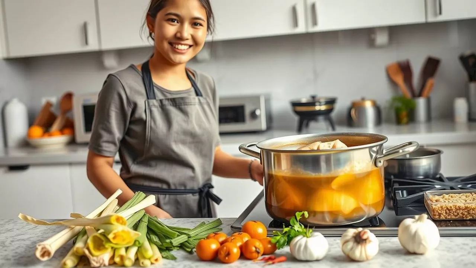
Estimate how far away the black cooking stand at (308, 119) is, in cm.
271.9
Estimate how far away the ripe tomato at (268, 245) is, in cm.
92.1
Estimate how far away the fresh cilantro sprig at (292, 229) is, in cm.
90.7
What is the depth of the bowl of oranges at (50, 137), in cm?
292.2
